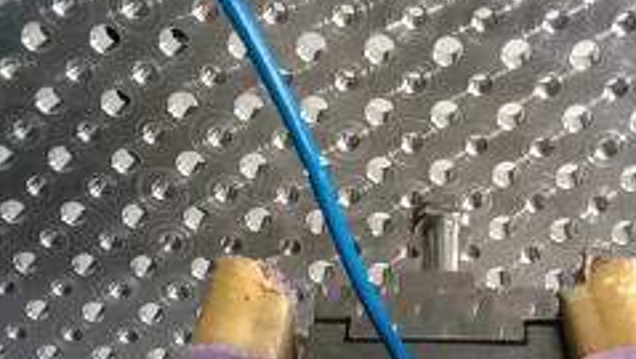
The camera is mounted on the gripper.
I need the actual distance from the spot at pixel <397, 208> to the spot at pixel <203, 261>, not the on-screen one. roughly 2.7 in
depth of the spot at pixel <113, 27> roughly 9.5 in
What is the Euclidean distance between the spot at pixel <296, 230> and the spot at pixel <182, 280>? roughly 1.8 in
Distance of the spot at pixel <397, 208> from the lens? roughly 10.1 in
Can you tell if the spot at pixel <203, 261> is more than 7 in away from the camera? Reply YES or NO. YES
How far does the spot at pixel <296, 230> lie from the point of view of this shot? roughly 10.5 in
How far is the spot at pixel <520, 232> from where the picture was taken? roughly 10.1 in
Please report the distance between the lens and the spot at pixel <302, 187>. roughly 10.2 in
